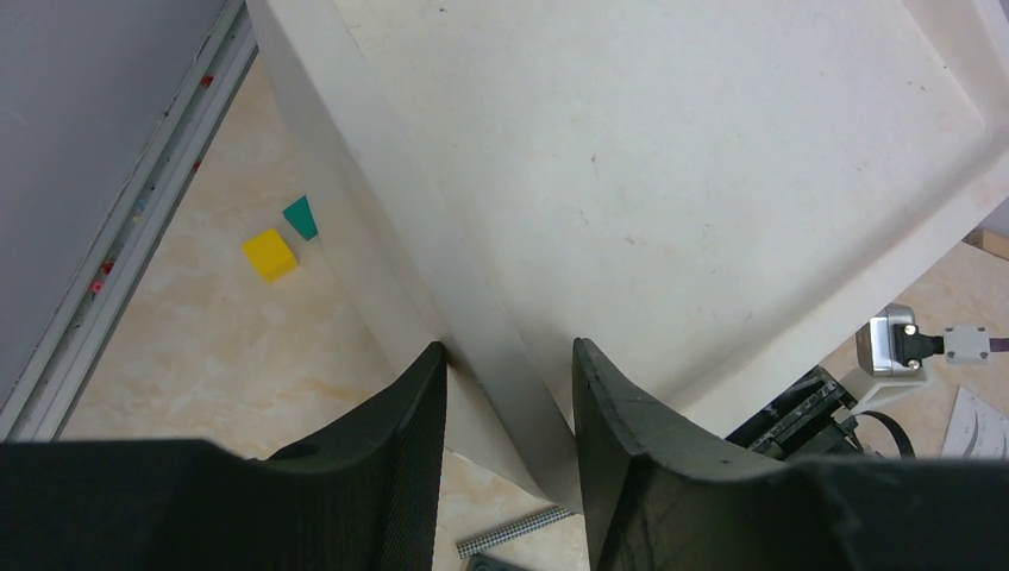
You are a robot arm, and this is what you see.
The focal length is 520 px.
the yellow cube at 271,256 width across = 2.6 centimetres.
